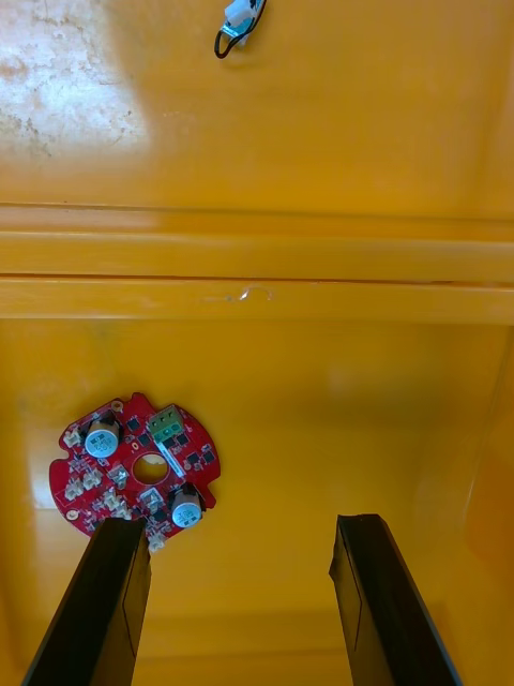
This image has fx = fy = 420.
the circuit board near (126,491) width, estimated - 91 millimetres
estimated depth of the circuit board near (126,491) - 235 millimetres
